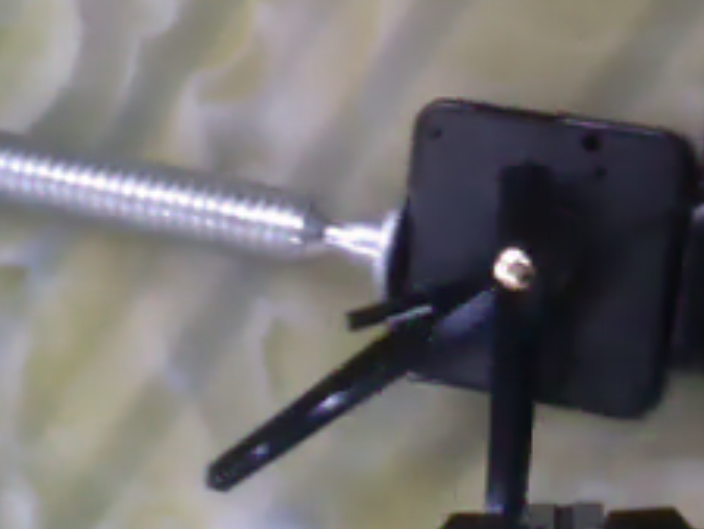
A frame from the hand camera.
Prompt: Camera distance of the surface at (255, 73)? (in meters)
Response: I'd say 0.297 meters.

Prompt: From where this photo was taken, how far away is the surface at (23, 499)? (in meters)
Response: The camera is 0.329 meters from the surface at (23, 499).

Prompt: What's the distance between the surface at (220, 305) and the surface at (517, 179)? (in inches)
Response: ~3.1 inches

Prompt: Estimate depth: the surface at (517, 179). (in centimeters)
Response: Around 25.6 centimeters.

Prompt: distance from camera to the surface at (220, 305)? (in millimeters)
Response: Somewhere near 307 millimeters.

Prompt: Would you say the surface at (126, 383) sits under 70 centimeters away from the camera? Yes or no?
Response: Yes.

